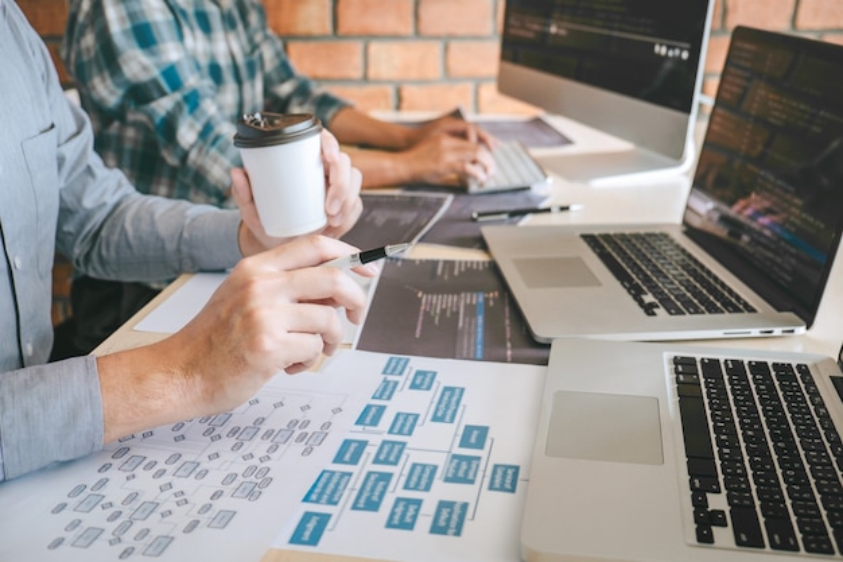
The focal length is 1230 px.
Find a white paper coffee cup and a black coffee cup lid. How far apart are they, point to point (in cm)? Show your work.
White paper coffee cup: pixel (284, 170), depth: about 118.0 cm
Black coffee cup lid: pixel (274, 128), depth: about 115.0 cm
Gap in the image plane: about 3.7 cm
Depth gap = 118.0 - 115.0 = 3.0 cm
Distance = sqrt(gap in the image plane^2 + depth gap^2) = sqrt(3.7^2 + 3.0^2) = 4.8 cm
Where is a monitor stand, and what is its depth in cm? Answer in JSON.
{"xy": [617, 166], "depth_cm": 173.0}
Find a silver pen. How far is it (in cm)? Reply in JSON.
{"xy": [368, 256], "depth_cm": 106.8}
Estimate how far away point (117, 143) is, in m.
1.712
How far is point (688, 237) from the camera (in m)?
1.357
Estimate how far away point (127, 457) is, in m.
0.991
